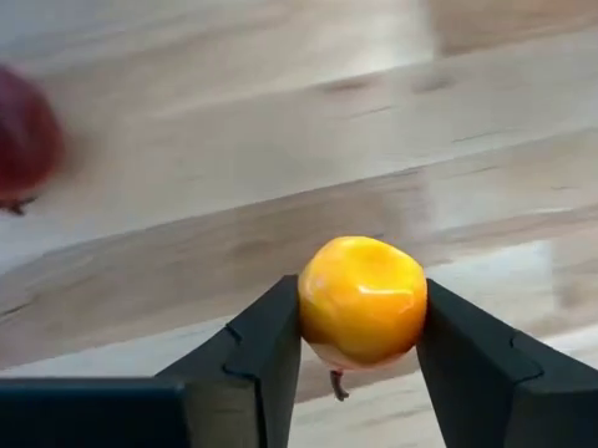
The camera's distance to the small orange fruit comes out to 8 cm.
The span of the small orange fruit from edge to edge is 3 cm.
